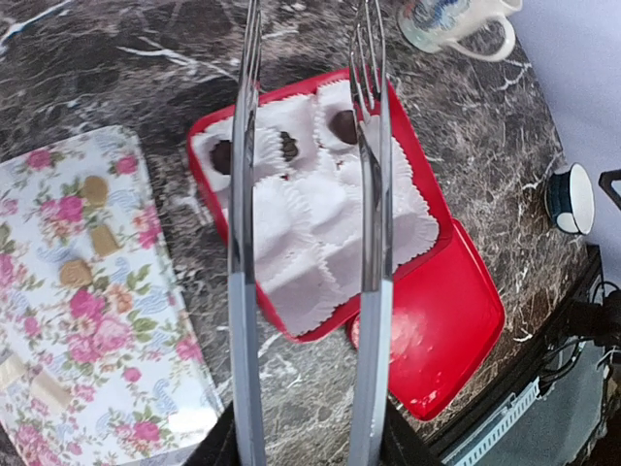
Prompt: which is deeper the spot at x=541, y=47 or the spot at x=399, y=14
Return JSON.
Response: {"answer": "spot at x=541, y=47"}

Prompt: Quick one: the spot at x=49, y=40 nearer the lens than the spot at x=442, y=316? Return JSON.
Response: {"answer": true}

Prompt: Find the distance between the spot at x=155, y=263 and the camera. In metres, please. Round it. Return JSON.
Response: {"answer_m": 0.25}

